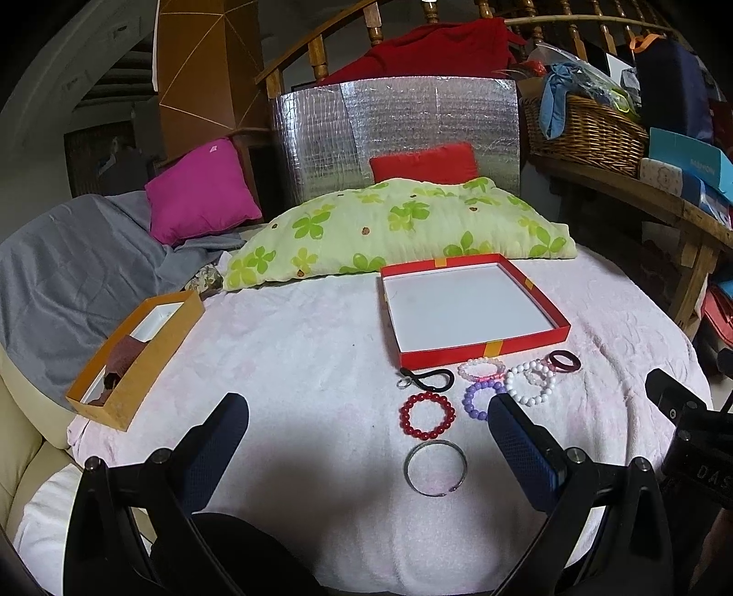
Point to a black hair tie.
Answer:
[426, 378]

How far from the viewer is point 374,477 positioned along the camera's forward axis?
248mm

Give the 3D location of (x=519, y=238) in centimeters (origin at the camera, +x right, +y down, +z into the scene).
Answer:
(35.3, -17.6, 56.1)

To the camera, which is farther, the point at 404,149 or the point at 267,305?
the point at 404,149

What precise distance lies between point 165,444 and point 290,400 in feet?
0.671

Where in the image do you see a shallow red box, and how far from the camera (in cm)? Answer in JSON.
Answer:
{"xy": [485, 350], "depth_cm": 34.5}

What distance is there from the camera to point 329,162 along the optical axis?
1039mm

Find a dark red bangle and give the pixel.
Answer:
(564,361)

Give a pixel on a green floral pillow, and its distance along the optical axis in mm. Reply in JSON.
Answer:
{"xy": [403, 224], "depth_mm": 595}

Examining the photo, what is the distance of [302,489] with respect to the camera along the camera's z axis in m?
0.243

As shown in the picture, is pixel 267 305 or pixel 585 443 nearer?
pixel 585 443

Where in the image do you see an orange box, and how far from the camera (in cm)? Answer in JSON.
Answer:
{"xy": [133, 352], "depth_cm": 39.4}

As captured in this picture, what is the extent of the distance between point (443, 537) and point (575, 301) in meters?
0.468

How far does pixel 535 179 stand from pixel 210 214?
4.125 ft

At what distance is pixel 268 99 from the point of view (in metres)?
0.931

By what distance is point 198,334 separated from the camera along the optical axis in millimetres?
506

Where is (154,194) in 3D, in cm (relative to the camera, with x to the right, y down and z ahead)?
(-78.3, -44.4, 74.6)

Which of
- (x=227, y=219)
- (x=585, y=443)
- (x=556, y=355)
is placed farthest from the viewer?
(x=227, y=219)

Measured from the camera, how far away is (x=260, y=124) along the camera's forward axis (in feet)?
3.033

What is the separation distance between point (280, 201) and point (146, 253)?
66.3 centimetres

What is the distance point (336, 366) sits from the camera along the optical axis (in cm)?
38.6

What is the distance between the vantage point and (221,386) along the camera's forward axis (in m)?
0.373

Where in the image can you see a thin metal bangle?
(435, 467)
